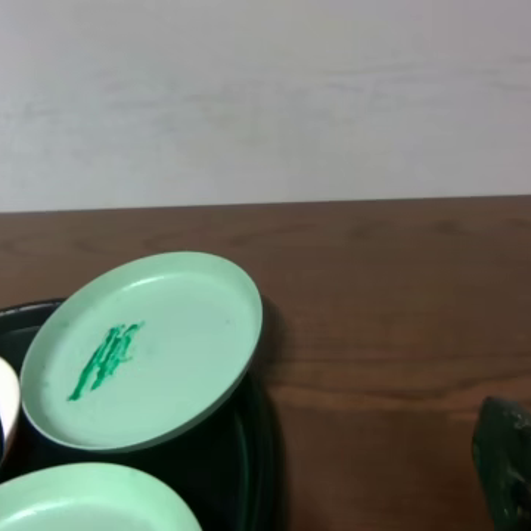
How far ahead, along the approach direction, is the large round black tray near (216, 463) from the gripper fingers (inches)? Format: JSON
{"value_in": 6}

